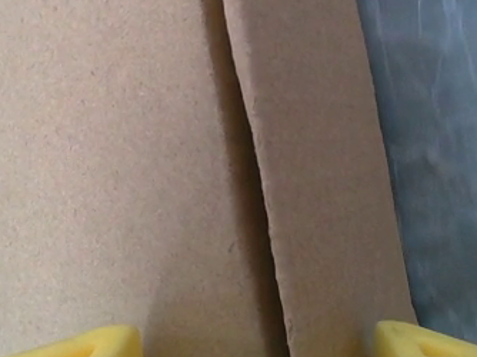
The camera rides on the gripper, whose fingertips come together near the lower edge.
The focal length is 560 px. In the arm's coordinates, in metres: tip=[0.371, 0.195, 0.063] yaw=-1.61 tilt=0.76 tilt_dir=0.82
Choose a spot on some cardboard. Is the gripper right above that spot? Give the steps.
Cardboard: pixel (102, 119)
Going straight down, the gripper lands at: (255, 349)
Offset right in the picture ≈ -0.028 m
Offset up in the picture ≈ 0.040 m
Picture right, in the arm's axes = (cos(yaw), sin(yaw)) = (cos(-1.61), sin(-1.61)) = (-0.039, -0.999)
Picture up, in the arm's axes = (-sin(yaw), cos(yaw)) = (0.999, -0.039)
Move = offset right × picture right + offset up × picture up = -0.028 × (-0.039, -0.999) + 0.040 × (0.999, -0.039) = (0.041, 0.026) m
Goal = tip + move = (0.371, 0.195) + (0.041, 0.026) = (0.412, 0.221) m
Distance to move = √(0.041² + 0.026²) = 0.049 m
Lined up (within 0.02 m)? 0.049 ≥ 0.02, so no
